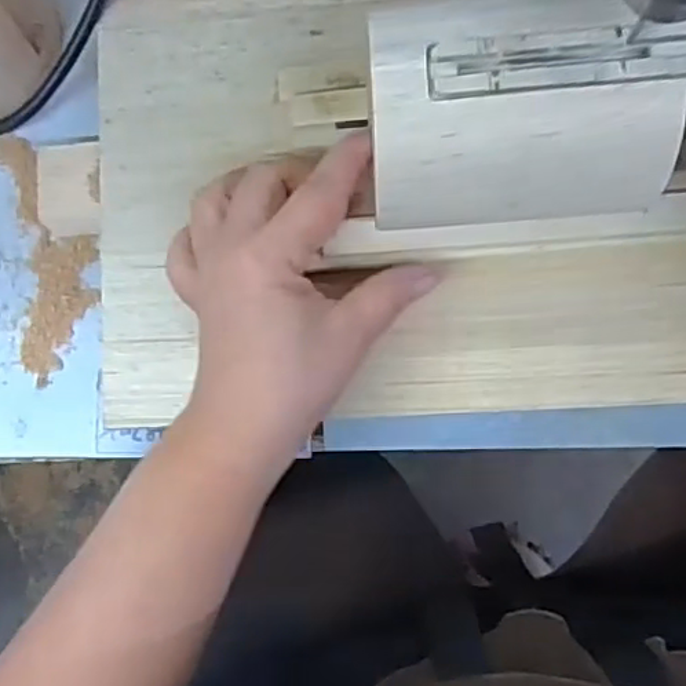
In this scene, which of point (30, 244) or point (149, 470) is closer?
point (149, 470)

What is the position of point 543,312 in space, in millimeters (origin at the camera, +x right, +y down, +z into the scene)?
(84, -12, 340)

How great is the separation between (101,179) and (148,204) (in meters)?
0.024

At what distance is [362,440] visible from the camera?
0.367 m

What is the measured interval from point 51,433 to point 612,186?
0.868 feet

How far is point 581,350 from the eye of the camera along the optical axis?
33.9 centimetres

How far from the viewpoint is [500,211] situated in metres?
0.287

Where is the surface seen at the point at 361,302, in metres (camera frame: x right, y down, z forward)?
(0.006, -0.015, 0.302)

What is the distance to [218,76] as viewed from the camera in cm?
36.2

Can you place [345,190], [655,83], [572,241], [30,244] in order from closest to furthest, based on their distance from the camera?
[655,83] < [345,190] < [572,241] < [30,244]

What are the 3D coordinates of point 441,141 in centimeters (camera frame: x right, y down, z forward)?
(3.2, -6.6, 26.8)

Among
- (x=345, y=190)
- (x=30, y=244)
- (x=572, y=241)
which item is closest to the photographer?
(x=345, y=190)

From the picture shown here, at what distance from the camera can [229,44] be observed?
36.4 centimetres

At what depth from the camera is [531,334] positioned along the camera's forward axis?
341 millimetres

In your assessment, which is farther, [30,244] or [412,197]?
[30,244]

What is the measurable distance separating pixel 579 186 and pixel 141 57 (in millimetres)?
206

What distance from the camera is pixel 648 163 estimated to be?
10.81 inches

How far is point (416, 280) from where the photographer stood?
0.316 metres

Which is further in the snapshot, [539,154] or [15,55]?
[15,55]

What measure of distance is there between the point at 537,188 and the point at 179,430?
0.502 ft

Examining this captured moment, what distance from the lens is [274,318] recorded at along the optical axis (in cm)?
27.4

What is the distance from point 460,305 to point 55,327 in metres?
0.192

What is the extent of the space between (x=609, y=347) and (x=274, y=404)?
152 millimetres
